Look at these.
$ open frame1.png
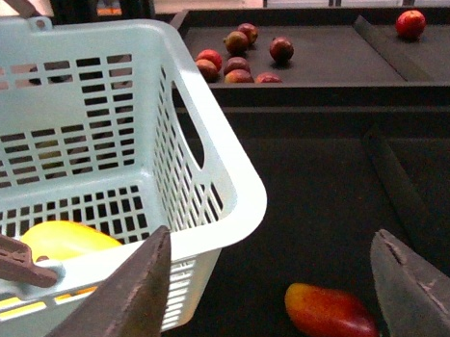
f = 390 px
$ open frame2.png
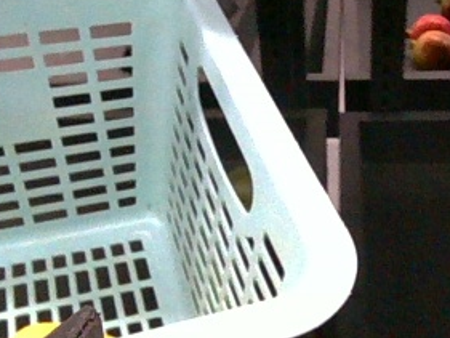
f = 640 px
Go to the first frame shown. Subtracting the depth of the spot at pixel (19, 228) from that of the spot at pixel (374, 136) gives 42.9 cm.
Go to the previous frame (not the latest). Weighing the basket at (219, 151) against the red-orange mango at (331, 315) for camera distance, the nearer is the basket.
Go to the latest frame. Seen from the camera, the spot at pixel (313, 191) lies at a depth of 25.4 cm.
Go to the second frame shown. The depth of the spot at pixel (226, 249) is 34.7 cm.
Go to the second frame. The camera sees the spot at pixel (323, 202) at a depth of 24.9 cm.
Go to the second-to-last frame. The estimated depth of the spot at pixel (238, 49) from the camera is 127.5 cm.
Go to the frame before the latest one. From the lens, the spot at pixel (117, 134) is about 45.8 cm away.
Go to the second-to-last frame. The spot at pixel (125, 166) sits 49.4 cm from the camera.
